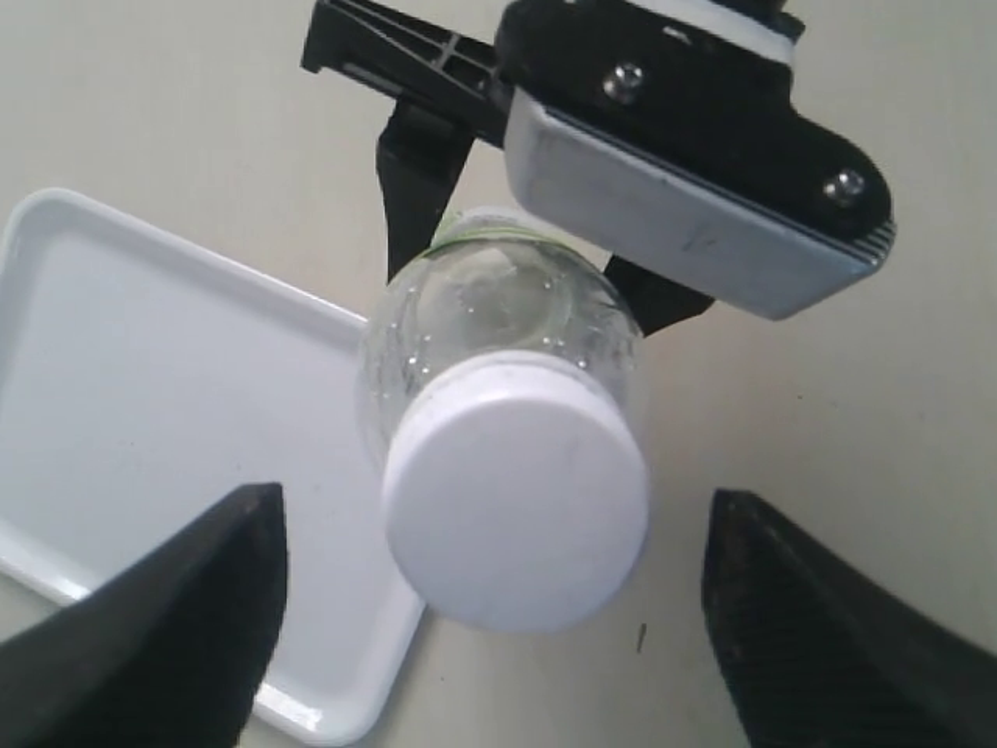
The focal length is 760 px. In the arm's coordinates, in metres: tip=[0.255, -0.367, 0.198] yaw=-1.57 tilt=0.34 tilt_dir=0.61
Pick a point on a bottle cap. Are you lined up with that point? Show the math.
Bottle cap: pixel (517, 491)
Spot straight below the gripper: (505, 544)
Offset right in the image ~ 0.004 m
Offset up in the image ~ 0.011 m
Image right, in the arm's axes = (cos(yaw), sin(yaw)) = (cos(-1.57), sin(-1.57)) = (0.001, -1.000)
Image up, in the arm's axes = (-sin(yaw), cos(yaw)) = (1.000, 0.001)
Move = offset right * image right + offset up * image up = 0.004 * (0.001, -1.000) + 0.011 * (1.000, 0.001) = (0.011, -0.004) m
Target = tip + move = (0.255, -0.367) + (0.011, -0.004) = (0.266, -0.371) m
Distance to move = sqrt(0.011**2 + (-0.004)**2) = 0.012 m
Lined up (within 0.02 m)? 0.012 < 0.02, so yes
